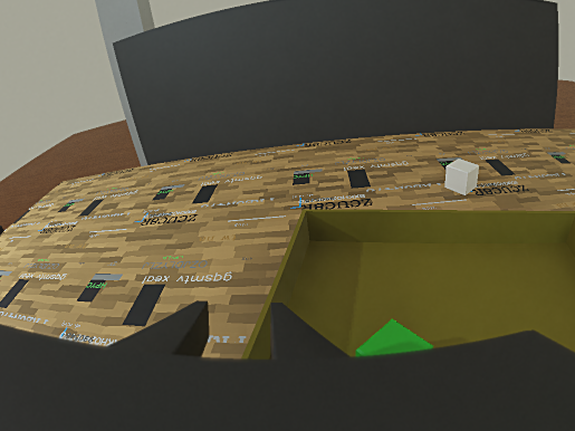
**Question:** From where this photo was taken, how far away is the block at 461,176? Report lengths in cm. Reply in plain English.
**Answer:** The camera sees the block at 461,176 at a depth of 27.6 centimetres.

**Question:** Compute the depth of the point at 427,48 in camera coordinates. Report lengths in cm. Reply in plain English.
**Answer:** Seen from the camera, the point at 427,48 lies at a depth of 65.9 centimetres.

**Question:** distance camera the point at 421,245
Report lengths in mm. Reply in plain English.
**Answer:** From where the picture was taken, the point at 421,245 is about 229 millimetres away.

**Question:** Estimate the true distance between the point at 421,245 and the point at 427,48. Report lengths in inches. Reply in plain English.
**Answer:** Measured in 3D, the distance from the point at 421,245 to the point at 427,48 is 25.2 inches.

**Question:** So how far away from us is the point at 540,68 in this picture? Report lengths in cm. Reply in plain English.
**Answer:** Seen from the camera, the point at 540,68 lies at a depth of 63.6 centimetres.

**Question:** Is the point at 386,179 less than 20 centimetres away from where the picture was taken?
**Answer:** nope

